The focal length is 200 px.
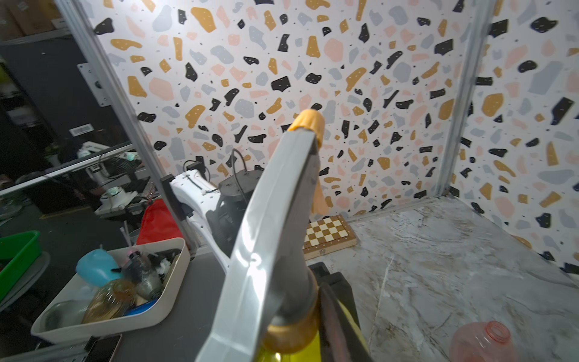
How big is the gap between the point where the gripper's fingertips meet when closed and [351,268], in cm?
58.4

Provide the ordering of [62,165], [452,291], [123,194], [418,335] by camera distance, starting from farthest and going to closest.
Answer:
1. [123,194]
2. [62,165]
3. [452,291]
4. [418,335]

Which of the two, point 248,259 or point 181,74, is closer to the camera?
point 248,259

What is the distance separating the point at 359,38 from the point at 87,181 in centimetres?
96.5

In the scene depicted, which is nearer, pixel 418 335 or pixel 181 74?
pixel 418 335

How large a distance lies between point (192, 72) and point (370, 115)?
0.561m

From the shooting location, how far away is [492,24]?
561 mm

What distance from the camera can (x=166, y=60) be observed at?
538 mm

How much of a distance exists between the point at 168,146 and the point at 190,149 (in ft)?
0.202

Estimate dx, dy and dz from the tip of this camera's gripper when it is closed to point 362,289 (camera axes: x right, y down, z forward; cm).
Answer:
(21.0, 22.7, 45.7)

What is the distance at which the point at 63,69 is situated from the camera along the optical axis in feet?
1.855

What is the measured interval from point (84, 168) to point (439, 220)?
1186 millimetres

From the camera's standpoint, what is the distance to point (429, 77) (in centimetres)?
64.3

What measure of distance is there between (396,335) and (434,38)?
754mm

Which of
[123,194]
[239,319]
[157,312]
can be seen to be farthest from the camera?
[123,194]

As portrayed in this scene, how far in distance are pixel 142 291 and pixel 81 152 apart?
0.451 m

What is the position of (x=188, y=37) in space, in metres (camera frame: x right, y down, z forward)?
(-0.253, -0.344, 0.526)

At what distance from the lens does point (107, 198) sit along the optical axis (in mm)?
1111

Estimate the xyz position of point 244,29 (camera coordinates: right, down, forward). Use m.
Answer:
(-0.110, -0.372, 0.538)

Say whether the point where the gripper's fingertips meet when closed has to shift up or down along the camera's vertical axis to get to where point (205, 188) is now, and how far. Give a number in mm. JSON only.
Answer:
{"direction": "up", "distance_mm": 34}

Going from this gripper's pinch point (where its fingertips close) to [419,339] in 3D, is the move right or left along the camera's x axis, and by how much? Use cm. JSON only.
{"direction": "right", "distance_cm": 29.4}

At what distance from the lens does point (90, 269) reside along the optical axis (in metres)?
0.619

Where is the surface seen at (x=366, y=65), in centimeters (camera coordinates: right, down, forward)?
(24.4, -32.3, 61.2)

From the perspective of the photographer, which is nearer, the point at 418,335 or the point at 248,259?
the point at 248,259

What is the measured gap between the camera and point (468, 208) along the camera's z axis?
2.358ft

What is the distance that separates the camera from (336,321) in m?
0.070

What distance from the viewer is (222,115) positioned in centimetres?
62.0
